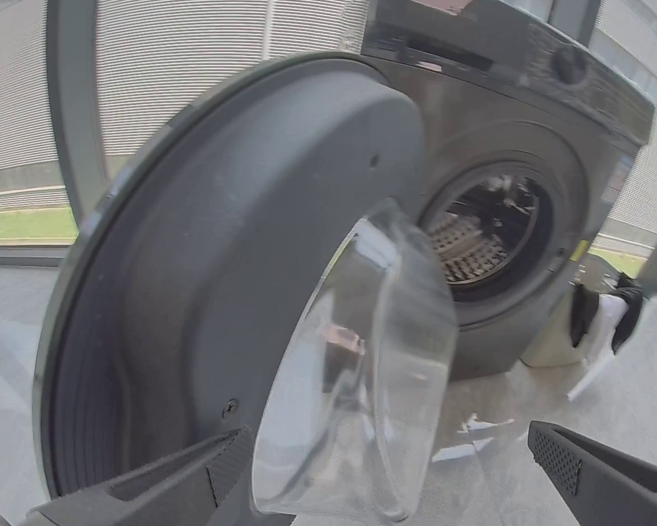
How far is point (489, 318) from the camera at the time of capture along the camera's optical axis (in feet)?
2.03

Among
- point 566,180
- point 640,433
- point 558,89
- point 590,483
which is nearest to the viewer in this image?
point 590,483

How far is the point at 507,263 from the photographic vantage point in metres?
0.62

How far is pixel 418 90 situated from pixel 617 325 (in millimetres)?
999

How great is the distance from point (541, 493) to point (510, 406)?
0.903 ft

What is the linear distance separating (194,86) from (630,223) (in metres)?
2.15

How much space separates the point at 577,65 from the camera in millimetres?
295

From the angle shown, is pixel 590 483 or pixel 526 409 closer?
pixel 590 483

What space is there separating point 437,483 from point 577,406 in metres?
0.59

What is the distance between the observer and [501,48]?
0.29m

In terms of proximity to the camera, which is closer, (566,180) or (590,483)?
(590,483)

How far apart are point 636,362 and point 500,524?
109.4 cm

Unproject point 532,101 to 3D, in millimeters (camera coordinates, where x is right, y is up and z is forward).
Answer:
(286, 246, 336)

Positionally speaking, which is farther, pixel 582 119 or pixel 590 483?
pixel 582 119

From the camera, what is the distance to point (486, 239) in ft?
2.31

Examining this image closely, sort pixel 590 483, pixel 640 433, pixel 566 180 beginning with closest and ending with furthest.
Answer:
pixel 590 483
pixel 566 180
pixel 640 433

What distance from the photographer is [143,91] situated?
83.1 cm

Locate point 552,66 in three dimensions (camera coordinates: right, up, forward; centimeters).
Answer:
(30.7, 29.5, 30.1)

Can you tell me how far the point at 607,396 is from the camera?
70.6 cm

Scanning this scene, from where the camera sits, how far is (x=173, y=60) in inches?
30.95

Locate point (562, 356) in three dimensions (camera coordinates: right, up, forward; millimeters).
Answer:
(794, -320, 779)

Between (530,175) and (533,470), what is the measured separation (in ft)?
2.42

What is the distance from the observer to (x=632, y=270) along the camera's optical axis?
1342 millimetres
